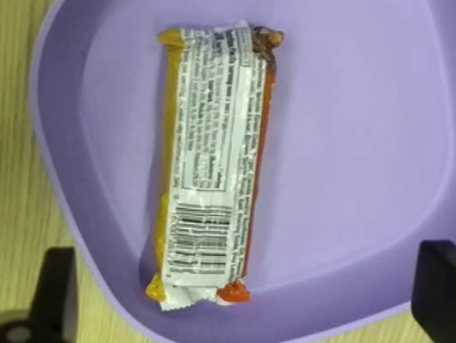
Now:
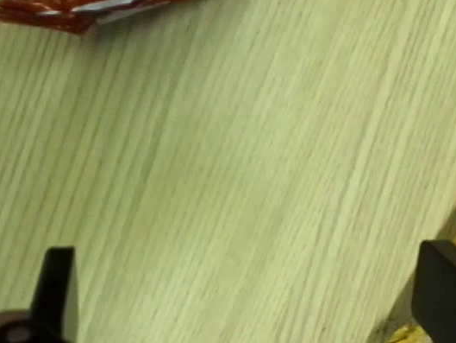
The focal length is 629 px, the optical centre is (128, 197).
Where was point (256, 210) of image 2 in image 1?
out of view
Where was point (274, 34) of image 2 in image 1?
out of view
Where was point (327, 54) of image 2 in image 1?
out of view
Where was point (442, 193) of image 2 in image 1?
out of view
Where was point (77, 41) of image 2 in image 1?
out of view
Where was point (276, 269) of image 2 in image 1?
out of view
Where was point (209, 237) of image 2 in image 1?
out of view
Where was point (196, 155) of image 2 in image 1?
out of view
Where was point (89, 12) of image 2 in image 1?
out of view
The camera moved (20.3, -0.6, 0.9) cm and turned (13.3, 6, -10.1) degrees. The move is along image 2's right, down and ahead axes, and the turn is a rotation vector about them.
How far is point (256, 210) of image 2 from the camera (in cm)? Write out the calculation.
Match in image 1: out of view, so can't triangulate
Depth ≈ 28.2 cm
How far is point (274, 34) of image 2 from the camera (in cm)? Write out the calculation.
Match in image 1: out of view, so can't triangulate
Depth ≈ 27.4 cm
